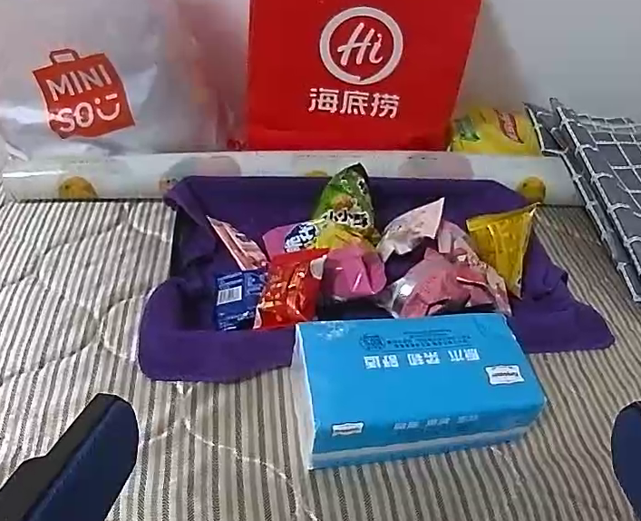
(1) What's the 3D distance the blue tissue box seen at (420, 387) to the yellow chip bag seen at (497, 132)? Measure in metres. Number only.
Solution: 0.433
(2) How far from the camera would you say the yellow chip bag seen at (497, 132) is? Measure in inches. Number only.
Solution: 26.1
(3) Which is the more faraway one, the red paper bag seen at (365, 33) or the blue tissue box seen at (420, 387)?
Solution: red paper bag
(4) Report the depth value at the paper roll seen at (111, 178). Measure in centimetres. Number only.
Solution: 53.0
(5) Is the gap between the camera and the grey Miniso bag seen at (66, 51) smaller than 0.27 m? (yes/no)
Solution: No
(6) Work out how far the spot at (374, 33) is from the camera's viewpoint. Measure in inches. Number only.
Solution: 20.7
